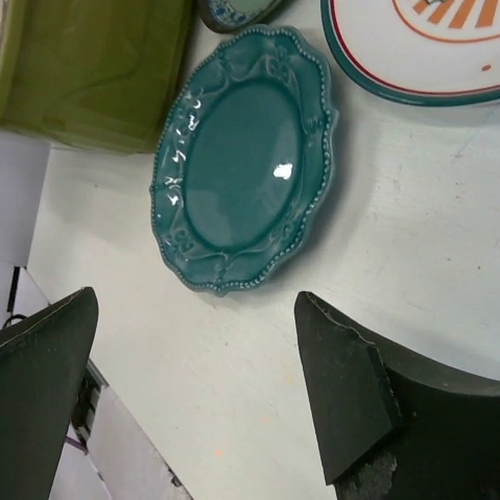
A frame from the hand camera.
The lateral shift required before the jaws line up with the teal plate seen at (243,161) is 1.2 inches right.
The teal plate seen at (243,161) lies ahead of the gripper tips, along the gripper axis, by 7.0 inches.
